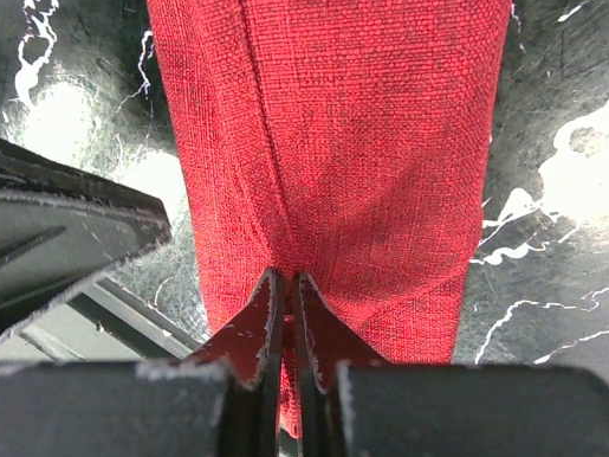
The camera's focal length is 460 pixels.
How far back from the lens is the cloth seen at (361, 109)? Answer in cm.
~11.3 cm

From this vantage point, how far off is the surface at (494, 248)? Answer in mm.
~147 mm

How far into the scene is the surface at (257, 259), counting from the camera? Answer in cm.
~15.1 cm

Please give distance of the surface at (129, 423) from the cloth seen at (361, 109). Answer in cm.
~9.6 cm

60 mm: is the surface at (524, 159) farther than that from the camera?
yes

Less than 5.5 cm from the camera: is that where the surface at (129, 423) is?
yes

